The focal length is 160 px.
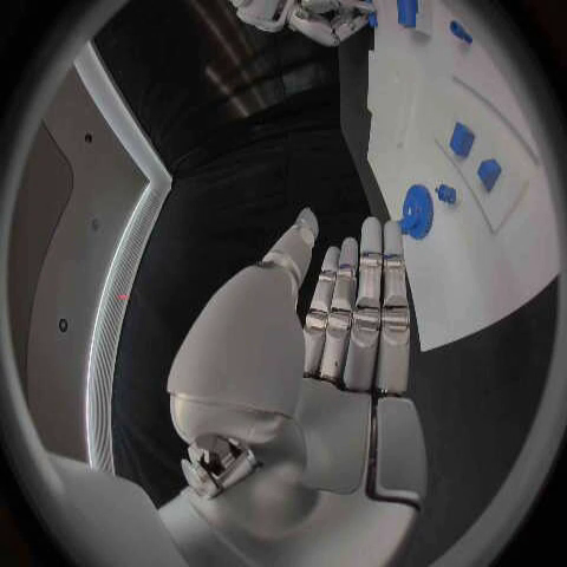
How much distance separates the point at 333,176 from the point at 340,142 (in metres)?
0.376

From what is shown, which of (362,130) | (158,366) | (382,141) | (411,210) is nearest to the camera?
(411,210)

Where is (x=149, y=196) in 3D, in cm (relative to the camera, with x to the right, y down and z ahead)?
(-143.8, -73.9, 123.2)

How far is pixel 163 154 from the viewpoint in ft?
4.164

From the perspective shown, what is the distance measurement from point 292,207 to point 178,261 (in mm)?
850

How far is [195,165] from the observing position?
1457 millimetres

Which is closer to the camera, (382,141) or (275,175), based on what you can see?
(382,141)

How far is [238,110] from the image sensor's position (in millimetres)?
1060

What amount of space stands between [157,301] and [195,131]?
4.428ft

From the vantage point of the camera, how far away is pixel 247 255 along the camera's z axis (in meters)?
0.856

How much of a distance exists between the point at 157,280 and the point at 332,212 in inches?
51.11

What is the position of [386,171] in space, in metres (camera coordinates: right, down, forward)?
(0.205, -0.179, 0.249)

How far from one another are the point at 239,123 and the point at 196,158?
605 millimetres

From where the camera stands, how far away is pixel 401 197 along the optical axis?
215 millimetres

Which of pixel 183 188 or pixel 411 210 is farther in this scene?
pixel 183 188

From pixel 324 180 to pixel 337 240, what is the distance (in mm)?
387

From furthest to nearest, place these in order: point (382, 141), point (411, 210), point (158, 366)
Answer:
point (158, 366)
point (382, 141)
point (411, 210)

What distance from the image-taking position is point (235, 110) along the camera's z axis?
1.054 metres

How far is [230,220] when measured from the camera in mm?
986

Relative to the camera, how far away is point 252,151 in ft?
4.029

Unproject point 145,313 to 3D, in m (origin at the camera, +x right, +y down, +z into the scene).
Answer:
(-1.059, 0.186, 0.931)

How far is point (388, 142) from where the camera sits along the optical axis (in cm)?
21.7

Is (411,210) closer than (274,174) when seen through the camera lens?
Yes
